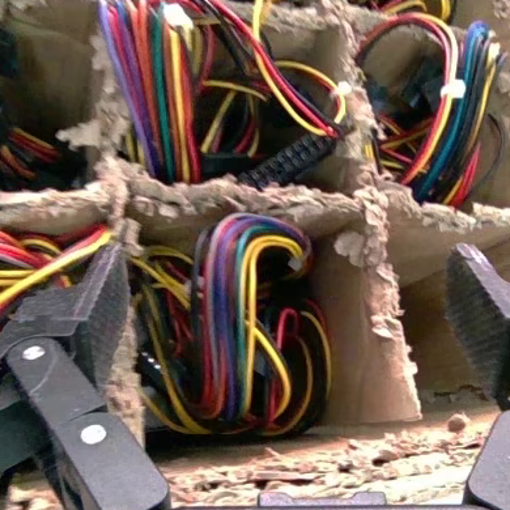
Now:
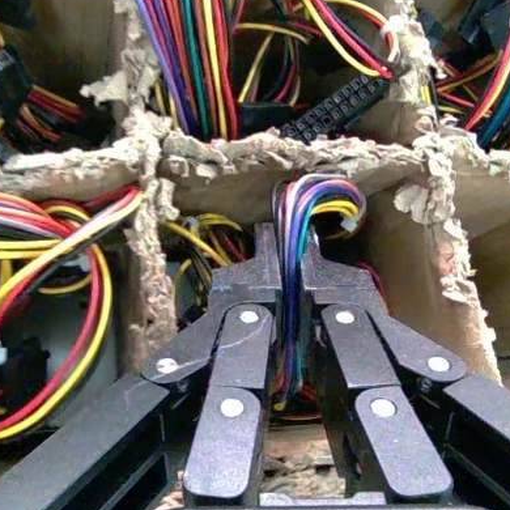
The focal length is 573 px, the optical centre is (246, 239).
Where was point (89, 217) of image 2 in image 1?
[60, 251]
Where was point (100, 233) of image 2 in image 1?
[69, 266]
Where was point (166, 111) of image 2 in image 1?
[135, 157]
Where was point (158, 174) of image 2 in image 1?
[126, 214]
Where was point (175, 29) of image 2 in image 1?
[147, 87]
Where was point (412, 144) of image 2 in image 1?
[353, 195]
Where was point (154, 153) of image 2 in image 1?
[123, 196]
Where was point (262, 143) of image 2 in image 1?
[219, 188]
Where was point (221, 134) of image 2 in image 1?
[184, 178]
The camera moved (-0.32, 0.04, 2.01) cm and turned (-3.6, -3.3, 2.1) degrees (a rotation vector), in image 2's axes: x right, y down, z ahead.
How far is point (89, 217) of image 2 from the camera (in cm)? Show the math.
In image 1: (60, 251)
Lens distortion: small
Corrected for the turn = (60, 251) rotated by (3.6, 3.3, -2.1) degrees = (96, 221)
Disparity in x = 96 − 89 = 7 px, too small to triangulate
Depth by eye ≈ 15.7 cm
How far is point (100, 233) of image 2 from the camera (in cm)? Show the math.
In image 1: (69, 266)
Lens distortion: small
Corrected for the turn = (69, 266) rotated by (3.6, 3.3, -2.1) degrees = (105, 236)
Disparity in x = 105 − 100 = 5 px, too small to triangulate
Depth by eye ≈ 15.3 cm
